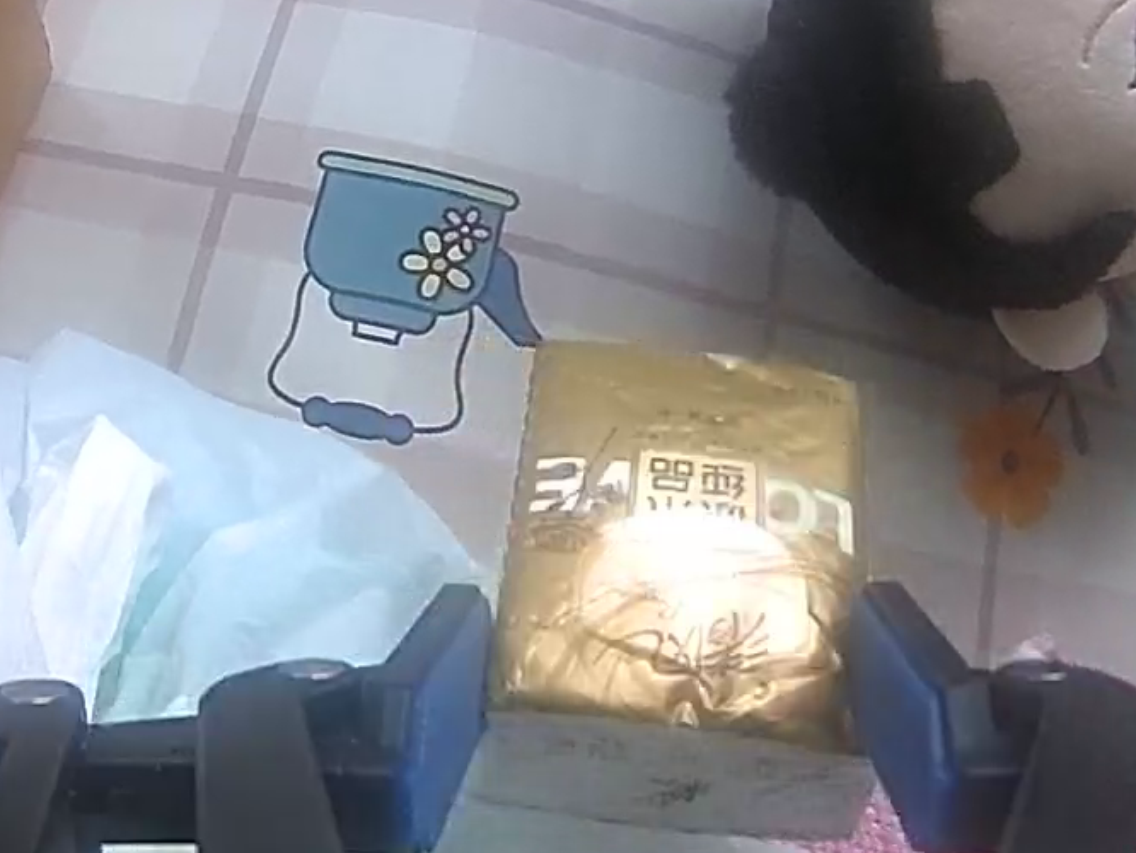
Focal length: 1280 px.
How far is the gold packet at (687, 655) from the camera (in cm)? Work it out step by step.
True span ≈ 5.7 cm
Edges: (668, 824), (723, 357)
Span in pixels = √((723 − 668)² + (824 − 357)²) = 470 px
Distance = focal length × true span ÷ span in pixels = 1280 × 5.7 ÷ 470 = 15.5 cm
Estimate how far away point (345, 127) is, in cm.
31.8
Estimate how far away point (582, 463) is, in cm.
14.7
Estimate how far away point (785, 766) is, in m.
0.133
